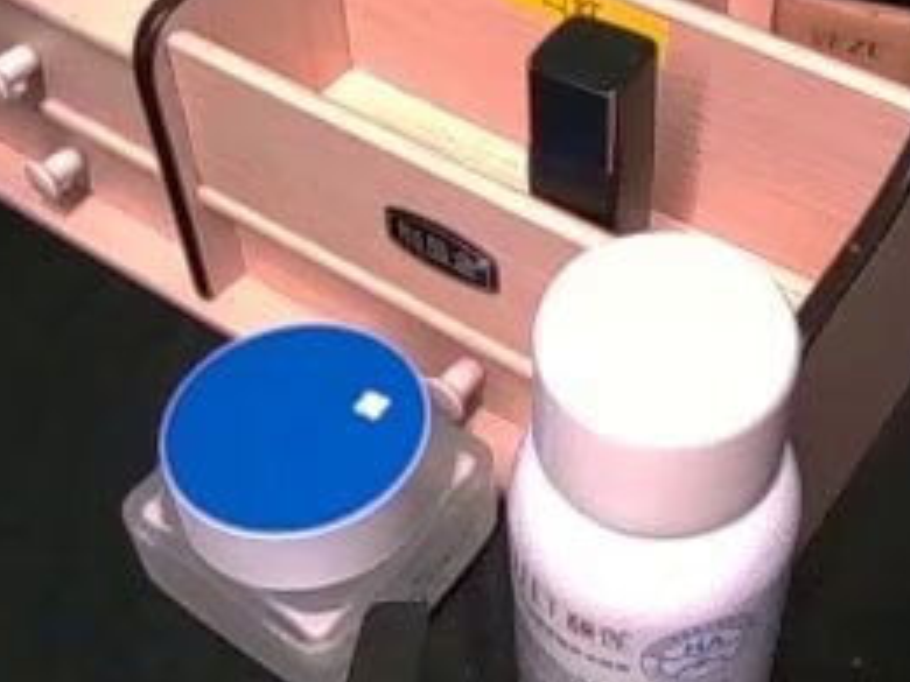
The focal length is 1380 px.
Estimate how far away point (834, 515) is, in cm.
32.7
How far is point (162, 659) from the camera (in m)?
0.296
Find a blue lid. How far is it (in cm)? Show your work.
Position in the image: (299, 421)
Edges: (162, 428), (428, 428)
Span in the image = 428 − 162 = 266 px
Physical span ≈ 5.3 cm
Depth = focal length × physical span / span in the image = 1380 × 5.3 / 266 = 27.5 cm
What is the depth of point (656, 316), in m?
0.180
